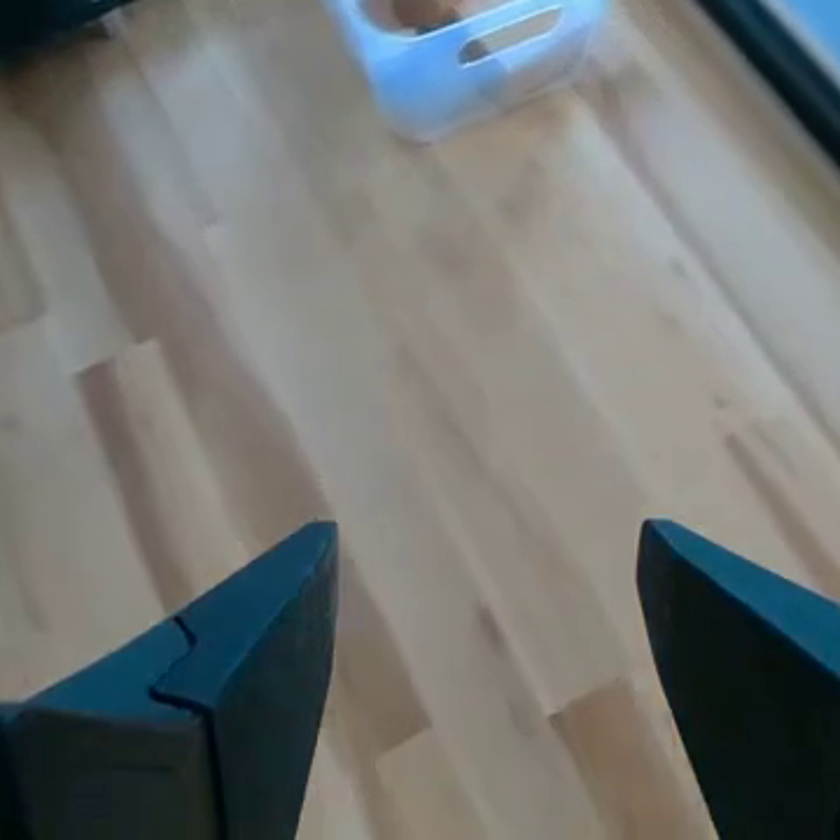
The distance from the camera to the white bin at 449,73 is 14.9 inches.
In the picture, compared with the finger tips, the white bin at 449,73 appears higher.
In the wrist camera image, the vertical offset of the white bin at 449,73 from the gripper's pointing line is 3.4 inches up.
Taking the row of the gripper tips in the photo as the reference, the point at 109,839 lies below it.
